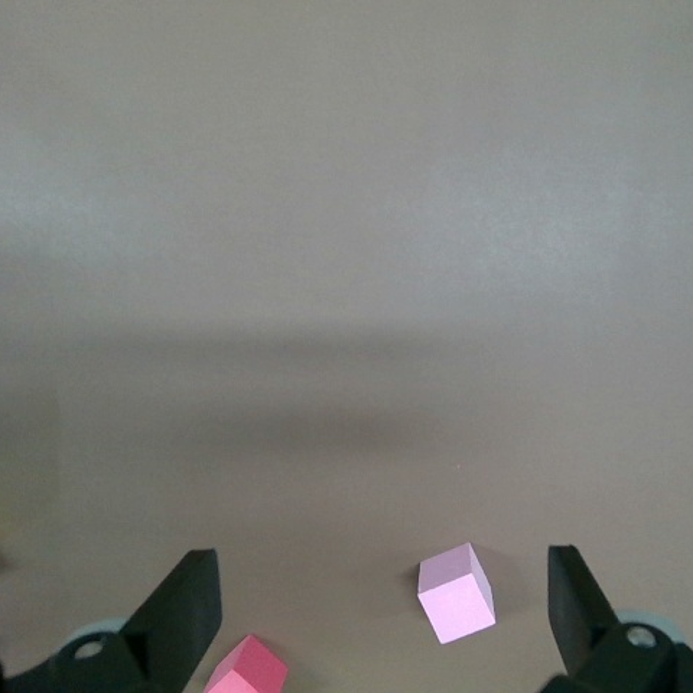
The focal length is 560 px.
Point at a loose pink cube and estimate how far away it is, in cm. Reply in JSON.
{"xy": [454, 591], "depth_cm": 54.8}
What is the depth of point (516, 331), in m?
0.575
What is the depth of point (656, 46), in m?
0.536
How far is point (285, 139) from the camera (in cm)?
55.8
